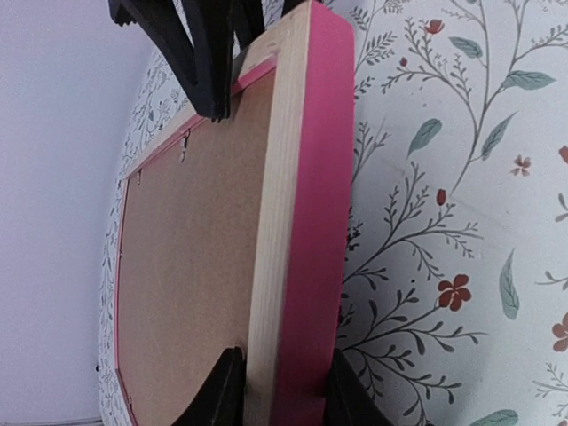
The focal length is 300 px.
### I'd like the distance from the camera to the spot at pixel (532,282).
Options: 7 centimetres | 10 centimetres
10 centimetres

### Which sits closer to the camera, the spot at pixel (311,318) or the spot at pixel (155,279), in this frame?
Options: the spot at pixel (311,318) | the spot at pixel (155,279)
the spot at pixel (311,318)

### Identify whichever of the spot at pixel (157,341) and the spot at pixel (412,132) lies farther from the camera.
Options: the spot at pixel (157,341) | the spot at pixel (412,132)
the spot at pixel (157,341)

